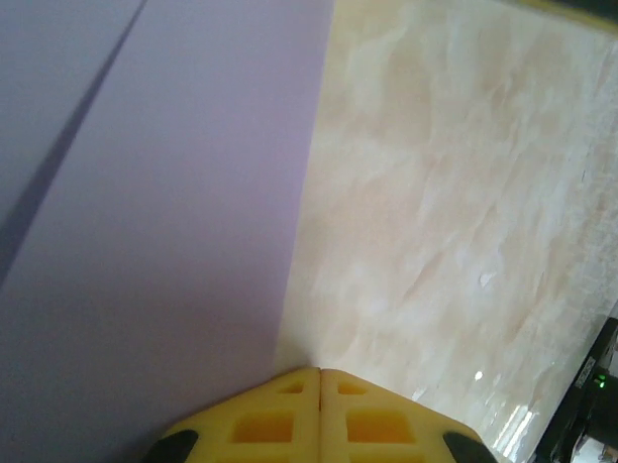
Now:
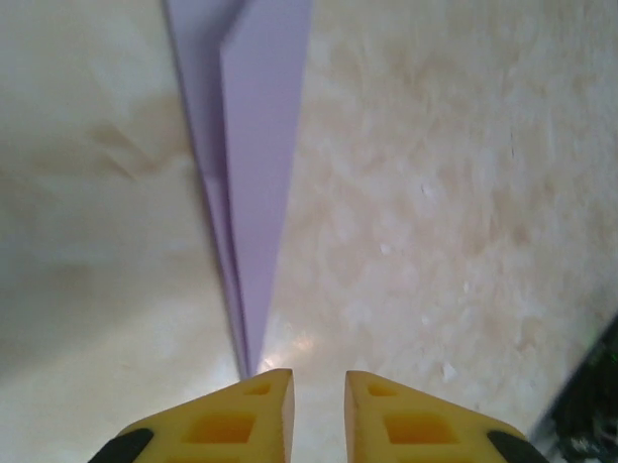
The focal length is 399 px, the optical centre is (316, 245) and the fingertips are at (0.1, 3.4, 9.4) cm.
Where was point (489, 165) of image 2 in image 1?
[557, 204]
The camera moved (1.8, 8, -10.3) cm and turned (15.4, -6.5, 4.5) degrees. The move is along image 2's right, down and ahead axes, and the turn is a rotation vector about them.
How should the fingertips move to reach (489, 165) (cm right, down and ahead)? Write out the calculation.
Match in image 1: (557, 204)
Lens distortion: small
Corrected for the turn = (557, 204) rotated by (-15.4, 6.5, -4.5) degrees = (624, 291)
Shift in x = 624 − 489 = 135 px
Pixels from centre = 624 − 316 = 308 px
Depth = (focal length × move right − pixels from centre × move ahead) / shift = (399 × 1.8 − 308 × (-10.3)) / 135 = (718.2 − (-3172.4)) / 135 = 3890.6 / 135 = 28.8 cm
Right of the camera = (x − centre x) × depth / focal length = (489 − 316) × 28.8 / 399 = 12.5 cm
Down from the camera = (y − centre y) × depth / focal length = (165 − 245) × 28.8 / 399 = -5.8 cm
Offset = (right, down, depth) − fingertips = (12.5, -5.8, 28.8) − (0.1, 3.4, 9.4) = (12.4, -9.2, 19.4) cm
Between the fingers? no
